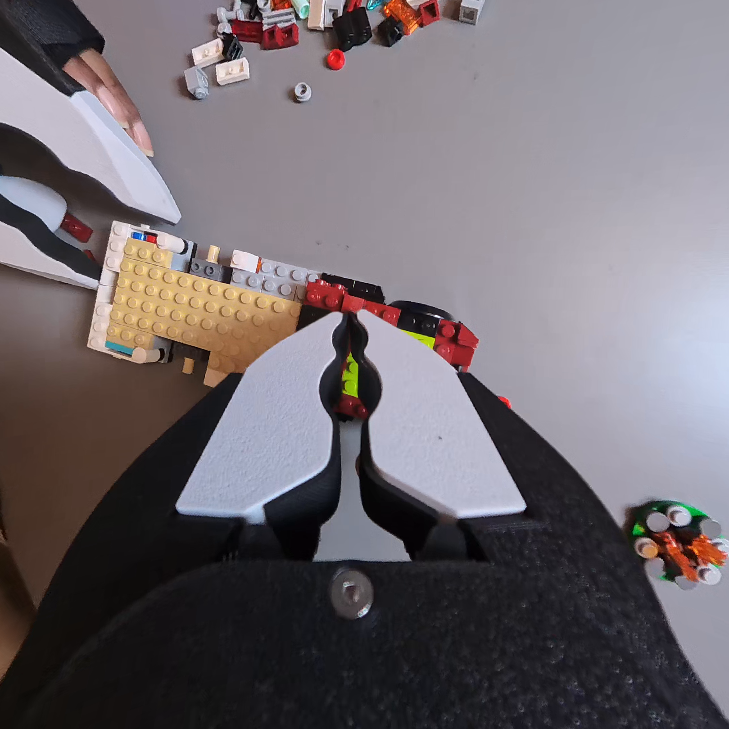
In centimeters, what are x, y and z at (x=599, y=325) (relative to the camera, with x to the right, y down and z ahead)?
(9.9, -1.8, 15.6)

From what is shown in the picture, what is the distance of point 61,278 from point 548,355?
229 millimetres

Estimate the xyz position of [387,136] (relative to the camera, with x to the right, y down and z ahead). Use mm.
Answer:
(10, -107, 161)

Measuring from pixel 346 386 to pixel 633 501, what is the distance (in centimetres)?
13.1

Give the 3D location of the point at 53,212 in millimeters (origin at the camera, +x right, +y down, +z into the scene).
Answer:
(-162, -80, 176)

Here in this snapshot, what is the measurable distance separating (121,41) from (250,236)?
0.130 metres

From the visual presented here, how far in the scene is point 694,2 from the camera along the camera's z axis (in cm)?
13.7

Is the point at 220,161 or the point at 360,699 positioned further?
the point at 220,161

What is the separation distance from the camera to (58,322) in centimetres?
20.0

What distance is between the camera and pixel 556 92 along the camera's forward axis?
0.487ft

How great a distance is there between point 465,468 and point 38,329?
9.84 inches

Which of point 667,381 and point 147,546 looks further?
point 667,381

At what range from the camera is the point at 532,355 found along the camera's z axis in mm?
162

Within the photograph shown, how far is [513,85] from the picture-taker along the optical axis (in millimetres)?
151

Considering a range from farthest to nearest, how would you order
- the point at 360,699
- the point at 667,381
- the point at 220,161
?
the point at 220,161, the point at 667,381, the point at 360,699

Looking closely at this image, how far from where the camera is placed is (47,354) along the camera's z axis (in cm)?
20.3

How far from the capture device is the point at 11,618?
212mm

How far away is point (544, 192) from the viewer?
0.505 ft

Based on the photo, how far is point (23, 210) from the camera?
15.3 centimetres

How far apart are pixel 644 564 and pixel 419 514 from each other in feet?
0.487

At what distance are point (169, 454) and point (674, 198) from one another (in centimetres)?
19.9

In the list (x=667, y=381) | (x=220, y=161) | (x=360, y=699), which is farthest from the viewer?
(x=220, y=161)

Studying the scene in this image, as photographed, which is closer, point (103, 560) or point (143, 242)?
point (103, 560)
